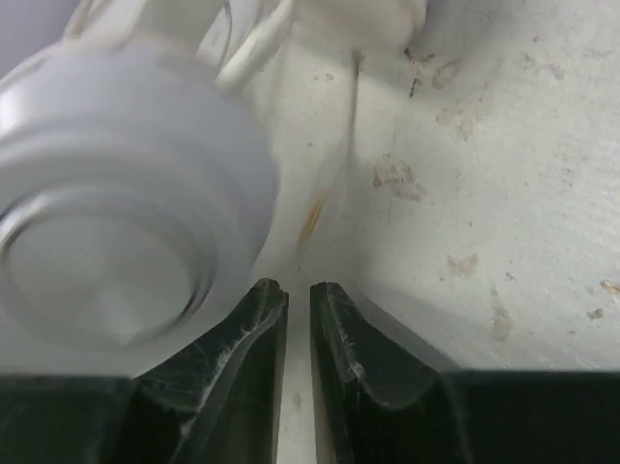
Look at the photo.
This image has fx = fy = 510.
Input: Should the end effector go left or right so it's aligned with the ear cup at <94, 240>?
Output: Left
